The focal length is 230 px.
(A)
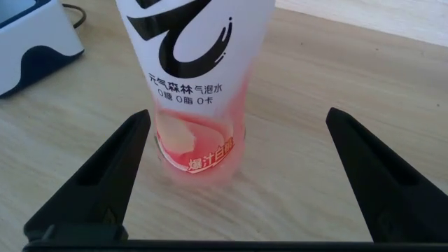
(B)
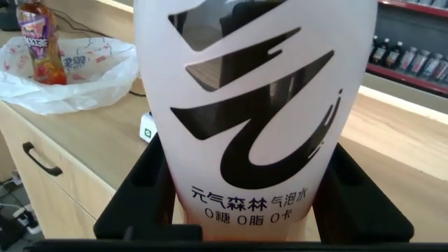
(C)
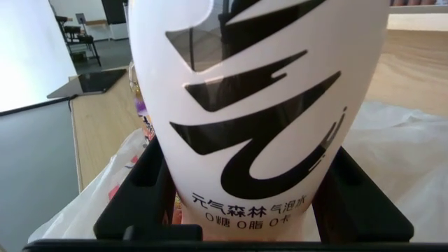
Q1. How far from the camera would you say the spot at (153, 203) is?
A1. ~7.3 cm

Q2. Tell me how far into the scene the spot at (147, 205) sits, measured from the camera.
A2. ~7.3 cm

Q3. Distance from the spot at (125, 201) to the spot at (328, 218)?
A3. ~7.2 cm

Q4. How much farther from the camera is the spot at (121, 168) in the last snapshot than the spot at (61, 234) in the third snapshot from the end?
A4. 14.0 cm

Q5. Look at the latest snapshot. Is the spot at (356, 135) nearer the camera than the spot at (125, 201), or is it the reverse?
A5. the spot at (125, 201)

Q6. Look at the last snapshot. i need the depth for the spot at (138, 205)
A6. ~7.3 cm

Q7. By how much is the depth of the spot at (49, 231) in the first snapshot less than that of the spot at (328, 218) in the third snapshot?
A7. 2.5 cm

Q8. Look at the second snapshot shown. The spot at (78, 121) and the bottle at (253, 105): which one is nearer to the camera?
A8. the bottle at (253, 105)

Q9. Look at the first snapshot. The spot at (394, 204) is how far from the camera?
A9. ~7.5 cm

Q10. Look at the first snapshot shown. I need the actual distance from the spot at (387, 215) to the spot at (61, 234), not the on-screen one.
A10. ~10.0 cm

